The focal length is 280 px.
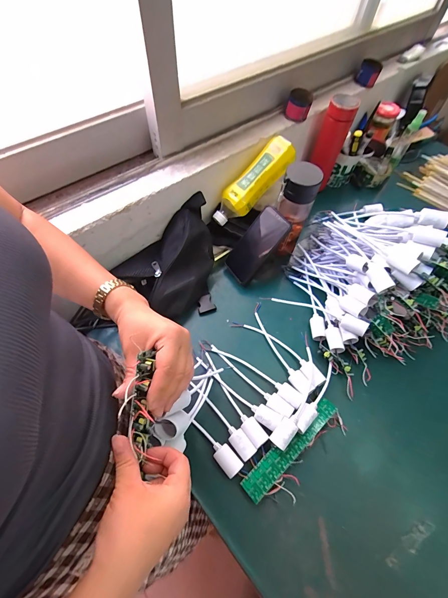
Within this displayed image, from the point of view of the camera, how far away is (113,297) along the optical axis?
0.349 metres

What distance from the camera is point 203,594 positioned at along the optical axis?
948 millimetres

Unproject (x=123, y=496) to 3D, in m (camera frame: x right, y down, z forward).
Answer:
(-0.090, 0.176, 0.253)

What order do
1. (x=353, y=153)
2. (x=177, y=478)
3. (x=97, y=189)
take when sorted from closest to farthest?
(x=177, y=478) → (x=97, y=189) → (x=353, y=153)

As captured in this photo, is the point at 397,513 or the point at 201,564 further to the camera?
the point at 201,564

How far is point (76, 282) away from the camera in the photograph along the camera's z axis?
0.361m

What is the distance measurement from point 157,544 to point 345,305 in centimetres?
45.0

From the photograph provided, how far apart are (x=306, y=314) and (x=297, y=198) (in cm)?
23.2

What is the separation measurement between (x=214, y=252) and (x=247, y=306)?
0.476 feet

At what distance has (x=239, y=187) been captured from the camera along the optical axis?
0.589 metres

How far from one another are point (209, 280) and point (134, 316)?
336 millimetres

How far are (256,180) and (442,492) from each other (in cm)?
64.4

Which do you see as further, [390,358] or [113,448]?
[390,358]

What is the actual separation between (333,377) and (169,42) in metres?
0.603

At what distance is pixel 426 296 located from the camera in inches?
19.59

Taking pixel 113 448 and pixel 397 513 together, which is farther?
pixel 397 513

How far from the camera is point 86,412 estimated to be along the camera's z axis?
0.271 meters

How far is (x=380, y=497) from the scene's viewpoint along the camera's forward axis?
45.7cm

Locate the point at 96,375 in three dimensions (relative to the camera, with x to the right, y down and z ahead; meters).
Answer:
(-0.136, 0.082, 0.304)

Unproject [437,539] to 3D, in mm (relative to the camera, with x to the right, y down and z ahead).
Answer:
(323, 363, 430)

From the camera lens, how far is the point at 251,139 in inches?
24.17

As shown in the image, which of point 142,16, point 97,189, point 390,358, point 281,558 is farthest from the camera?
point 390,358

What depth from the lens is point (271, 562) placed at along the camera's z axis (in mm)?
405
